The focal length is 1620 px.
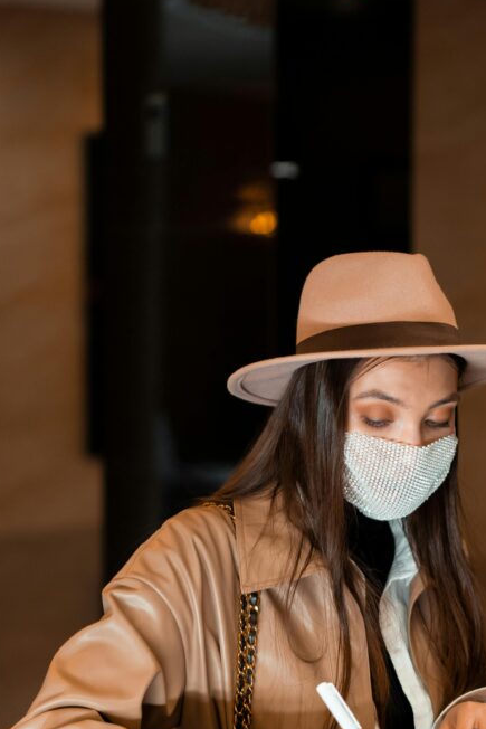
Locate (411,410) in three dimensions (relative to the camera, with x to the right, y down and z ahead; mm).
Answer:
(247, 68, 2354)

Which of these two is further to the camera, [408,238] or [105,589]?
[408,238]

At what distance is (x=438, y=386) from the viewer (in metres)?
2.38

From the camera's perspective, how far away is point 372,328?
2375mm

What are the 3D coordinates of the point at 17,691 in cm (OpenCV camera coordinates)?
(-94, 137, 679)

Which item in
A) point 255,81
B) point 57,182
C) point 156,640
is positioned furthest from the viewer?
point 57,182

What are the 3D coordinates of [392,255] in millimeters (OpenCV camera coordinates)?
(230, -168, 2482)

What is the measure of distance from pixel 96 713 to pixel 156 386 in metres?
3.29

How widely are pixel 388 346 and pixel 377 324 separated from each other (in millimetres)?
51

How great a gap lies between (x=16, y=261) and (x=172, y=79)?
6.62 metres

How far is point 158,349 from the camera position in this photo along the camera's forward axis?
17.3ft

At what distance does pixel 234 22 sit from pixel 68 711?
3.29 metres

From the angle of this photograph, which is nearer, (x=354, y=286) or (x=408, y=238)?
(x=354, y=286)

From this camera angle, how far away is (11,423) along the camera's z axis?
11.7 m

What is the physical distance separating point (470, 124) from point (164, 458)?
5423mm

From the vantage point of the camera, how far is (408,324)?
2379 mm

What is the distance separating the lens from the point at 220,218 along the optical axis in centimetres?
505

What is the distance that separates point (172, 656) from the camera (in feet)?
7.31

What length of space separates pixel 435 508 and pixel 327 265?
0.42m

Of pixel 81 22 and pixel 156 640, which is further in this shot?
pixel 81 22

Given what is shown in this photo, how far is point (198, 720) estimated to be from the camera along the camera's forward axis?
229 cm

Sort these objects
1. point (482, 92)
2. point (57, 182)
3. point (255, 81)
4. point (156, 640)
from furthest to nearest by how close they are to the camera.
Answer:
1. point (57, 182)
2. point (482, 92)
3. point (255, 81)
4. point (156, 640)

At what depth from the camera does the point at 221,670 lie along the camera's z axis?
2.30 meters
